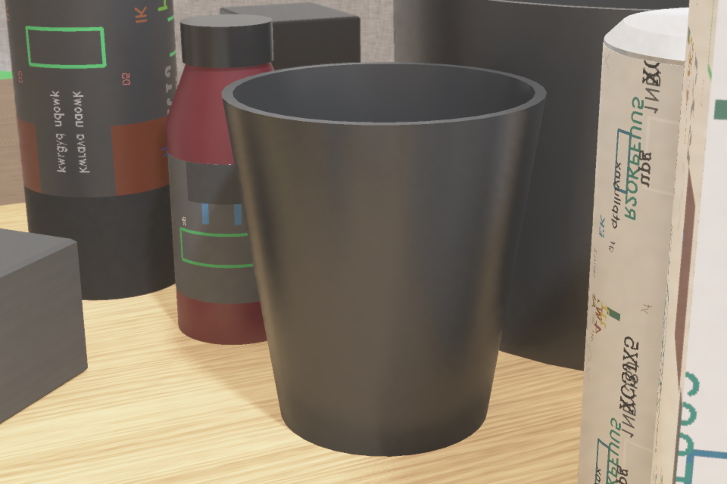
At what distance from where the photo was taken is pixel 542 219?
1.200 feet

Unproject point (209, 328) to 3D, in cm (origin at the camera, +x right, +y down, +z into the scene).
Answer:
(-5.2, 2.9, 39.6)

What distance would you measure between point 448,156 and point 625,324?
2.37 inches

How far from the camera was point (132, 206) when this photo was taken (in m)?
0.43

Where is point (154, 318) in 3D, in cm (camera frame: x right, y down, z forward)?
(-7.5, 2.7, 42.0)

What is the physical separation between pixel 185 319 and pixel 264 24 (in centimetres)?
10.4

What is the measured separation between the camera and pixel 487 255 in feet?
1.01

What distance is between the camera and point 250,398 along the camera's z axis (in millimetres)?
357

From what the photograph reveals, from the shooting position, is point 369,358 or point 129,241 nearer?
point 369,358

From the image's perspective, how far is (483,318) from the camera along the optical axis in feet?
1.04

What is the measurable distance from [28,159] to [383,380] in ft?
0.61

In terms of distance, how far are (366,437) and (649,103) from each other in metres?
0.13

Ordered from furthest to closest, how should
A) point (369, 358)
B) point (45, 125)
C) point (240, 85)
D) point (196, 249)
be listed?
point (45, 125)
point (196, 249)
point (240, 85)
point (369, 358)

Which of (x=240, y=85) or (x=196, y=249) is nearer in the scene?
(x=240, y=85)

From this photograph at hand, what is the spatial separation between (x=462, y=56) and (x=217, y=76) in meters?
0.08

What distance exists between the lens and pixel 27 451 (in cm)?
32.7

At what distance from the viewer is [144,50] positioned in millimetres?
417

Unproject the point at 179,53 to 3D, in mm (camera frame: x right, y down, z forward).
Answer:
(-687, -707, 4390)

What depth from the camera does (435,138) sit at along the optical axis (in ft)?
0.93

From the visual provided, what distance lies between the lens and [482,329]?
0.32 m

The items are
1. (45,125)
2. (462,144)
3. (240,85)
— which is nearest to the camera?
(462,144)

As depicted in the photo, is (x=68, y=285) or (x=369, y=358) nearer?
(x=369, y=358)

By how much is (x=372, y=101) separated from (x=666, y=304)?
14.9cm
